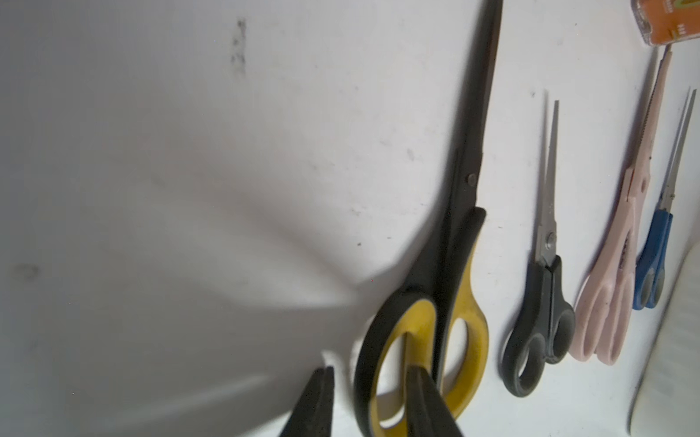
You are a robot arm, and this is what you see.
Operator: How far into the scene is the spot at pixel 297,371, counting from the camera in cm? Answer in JSON.
Robot: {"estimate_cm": 9.4}
Operator: Work out how far the spot at pixel 336,227 is from the camera's viewpoint. Answer in cm. Answer in JSON.
Robot: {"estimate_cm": 9.2}
Operator: How far from the camera would you say the spot at pixel 693,145 is in cm? Answer in JSON.
Robot: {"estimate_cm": 24.8}
Operator: Please tell me the depth of the spot at pixel 526,359 as seen from the camera. Answer in cm. Answer in JSON.
Robot: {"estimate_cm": 15.9}
Operator: What's the range from the camera to the spot at pixel 276,142 in cm? Answer in JSON.
Robot: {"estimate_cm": 7.9}
Operator: Where along the depth axis is the spot at pixel 587,187, counting from the camera in cm? Answer in JSON.
Robot: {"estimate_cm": 16.4}
Operator: From this vantage point, how far off is the spot at pixel 397,419 in cm? Answer in JSON.
Robot: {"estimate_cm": 11.8}
Operator: Roughly how far is the spot at pixel 397,419 from the spot at pixel 526,359 in the actual scene in cm? Answer in JSON.
Robot: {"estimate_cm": 8.9}
